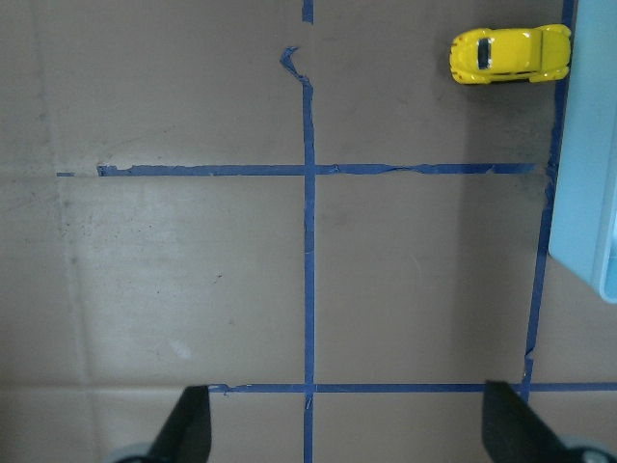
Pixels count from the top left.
Prompt: Can you confirm the car @ 485,55 lies to the right of the end effector? Write 1 for yes and 0 for no.
Response: 1

Prompt: Do the fingers need to come up or go down in the wrist cam's view to aim at the car @ 485,55?
Response: Go up.

Prompt: how far ahead of the gripper tips is the car @ 485,55 along its axis
No need to be exact.
Response: Estimated 24 cm.

